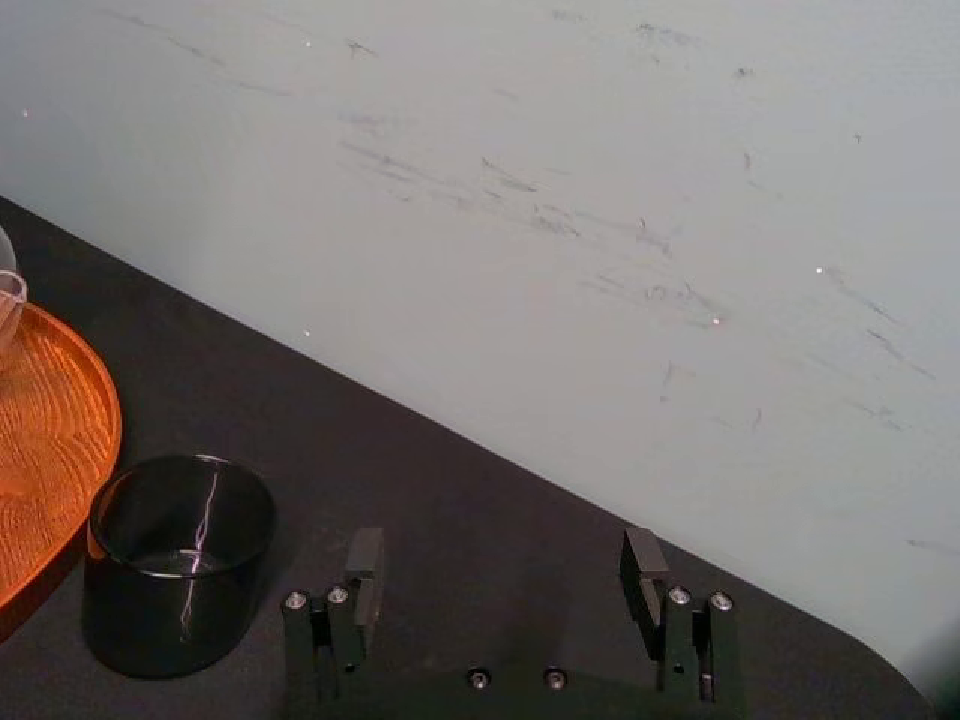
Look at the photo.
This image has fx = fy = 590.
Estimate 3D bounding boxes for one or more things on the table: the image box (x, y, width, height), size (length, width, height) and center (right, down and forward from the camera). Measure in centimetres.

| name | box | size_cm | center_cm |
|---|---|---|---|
| black glass cup | [82, 456, 194, 222] | [6.8, 6.4, 5.5] | [-12.1, 8.2, 23.6] |

